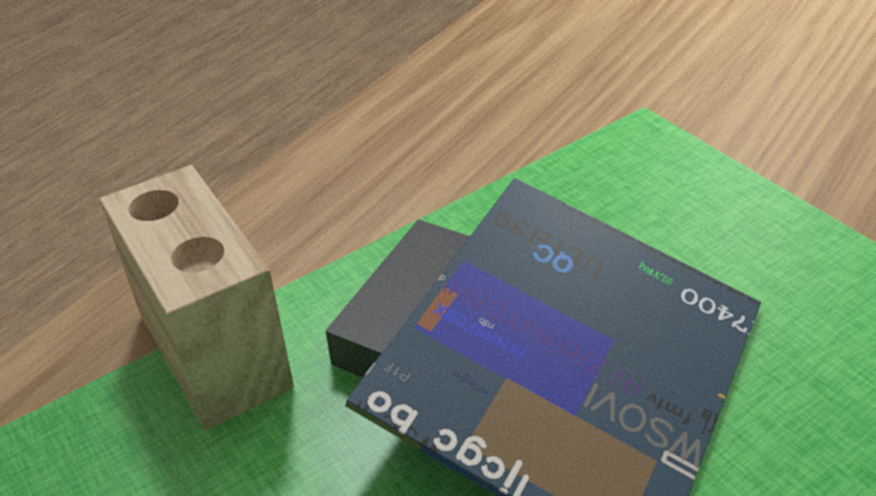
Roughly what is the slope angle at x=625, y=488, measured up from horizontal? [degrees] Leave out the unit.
13
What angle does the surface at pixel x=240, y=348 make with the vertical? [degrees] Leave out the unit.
0
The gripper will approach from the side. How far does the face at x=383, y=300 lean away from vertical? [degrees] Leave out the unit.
90
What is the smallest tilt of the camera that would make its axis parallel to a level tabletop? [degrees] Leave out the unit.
42
